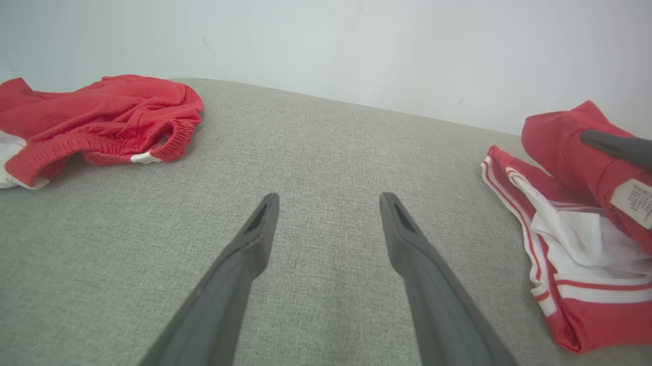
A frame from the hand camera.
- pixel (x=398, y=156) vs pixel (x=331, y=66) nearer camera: pixel (x=398, y=156)
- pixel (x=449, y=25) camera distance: 47.4 centimeters
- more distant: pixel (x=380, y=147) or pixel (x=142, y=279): pixel (x=380, y=147)
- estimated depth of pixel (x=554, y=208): 19.1 centimeters
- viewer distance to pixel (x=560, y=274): 17.2 centimeters
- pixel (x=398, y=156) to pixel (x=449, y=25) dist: 38.7 centimeters
